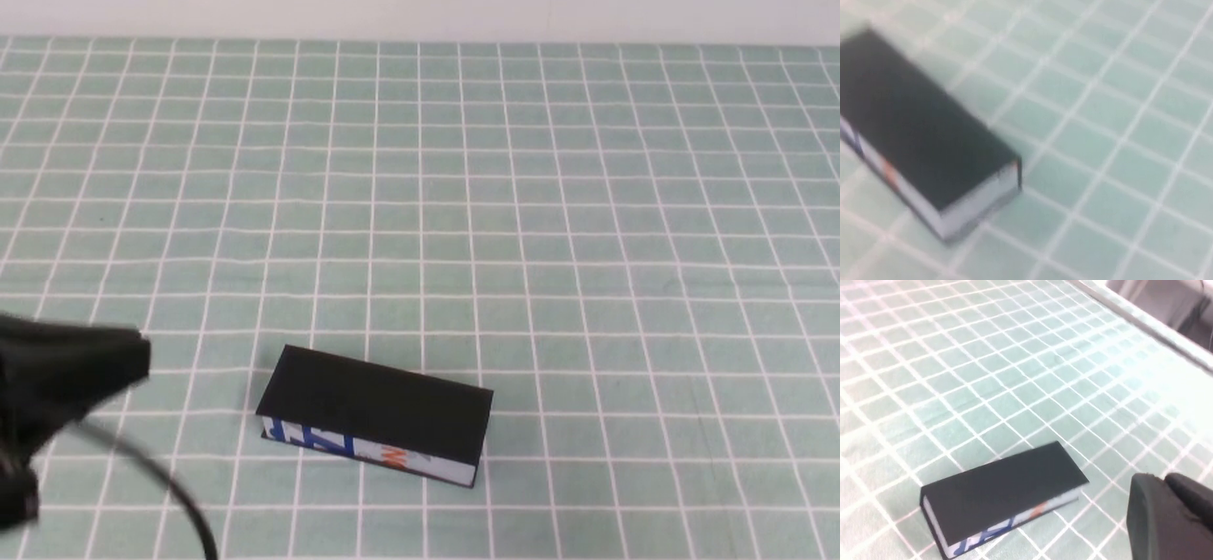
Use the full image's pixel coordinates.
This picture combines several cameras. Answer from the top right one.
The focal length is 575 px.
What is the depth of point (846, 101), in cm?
40.6
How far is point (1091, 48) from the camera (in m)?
0.528
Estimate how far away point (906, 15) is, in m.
0.529
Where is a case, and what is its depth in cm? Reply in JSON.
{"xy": [904, 131], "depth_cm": 39.5}
